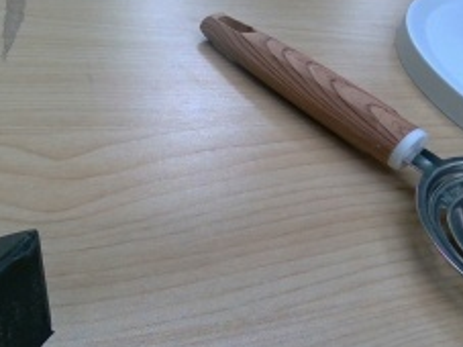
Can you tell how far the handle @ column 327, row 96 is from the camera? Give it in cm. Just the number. 18.1
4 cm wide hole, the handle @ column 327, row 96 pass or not yes
